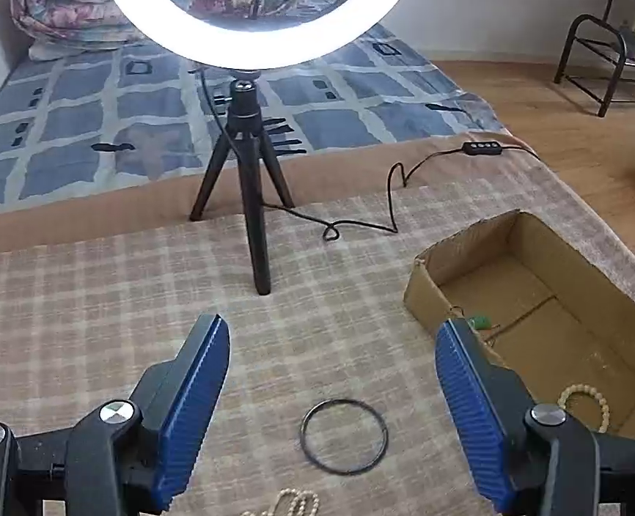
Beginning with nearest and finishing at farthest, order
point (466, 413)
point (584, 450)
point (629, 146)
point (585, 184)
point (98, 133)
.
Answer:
point (584, 450), point (466, 413), point (98, 133), point (585, 184), point (629, 146)

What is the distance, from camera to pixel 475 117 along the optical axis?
2.528 ft

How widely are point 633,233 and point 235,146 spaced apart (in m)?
1.18

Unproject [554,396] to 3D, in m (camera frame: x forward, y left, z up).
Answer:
(0.367, -0.218, -0.135)

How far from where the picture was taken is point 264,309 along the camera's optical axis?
434mm

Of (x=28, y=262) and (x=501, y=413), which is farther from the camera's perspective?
(x=28, y=262)

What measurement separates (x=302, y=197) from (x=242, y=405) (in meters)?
0.28

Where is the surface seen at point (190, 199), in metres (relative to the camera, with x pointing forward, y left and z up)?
(0.533, 0.155, 0.069)

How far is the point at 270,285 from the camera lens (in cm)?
45.3

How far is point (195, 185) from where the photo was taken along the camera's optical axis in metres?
0.55

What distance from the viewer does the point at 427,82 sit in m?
0.88

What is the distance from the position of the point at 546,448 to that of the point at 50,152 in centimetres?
74.5

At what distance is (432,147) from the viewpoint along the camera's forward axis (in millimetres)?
653

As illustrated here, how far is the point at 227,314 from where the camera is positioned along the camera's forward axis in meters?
0.42

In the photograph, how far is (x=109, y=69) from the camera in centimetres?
83.1

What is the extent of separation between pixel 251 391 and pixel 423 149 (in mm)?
446

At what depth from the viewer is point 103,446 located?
68 millimetres

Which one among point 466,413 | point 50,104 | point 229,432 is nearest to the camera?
point 466,413

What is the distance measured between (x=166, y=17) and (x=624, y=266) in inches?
22.77

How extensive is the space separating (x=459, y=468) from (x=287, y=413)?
0.483 feet

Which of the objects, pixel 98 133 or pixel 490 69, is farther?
pixel 490 69

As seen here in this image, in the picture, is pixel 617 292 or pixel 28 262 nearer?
pixel 617 292

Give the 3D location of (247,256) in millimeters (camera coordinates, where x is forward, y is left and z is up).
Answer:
(480, 75, 2)
